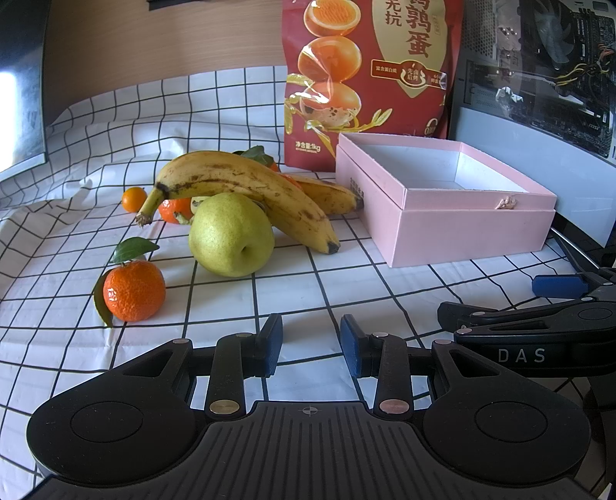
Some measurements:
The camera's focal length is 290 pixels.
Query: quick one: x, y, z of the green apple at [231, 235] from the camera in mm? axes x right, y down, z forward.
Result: (-49, -12, 178)
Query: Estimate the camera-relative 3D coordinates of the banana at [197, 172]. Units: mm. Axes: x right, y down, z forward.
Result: (-80, -59, 192)
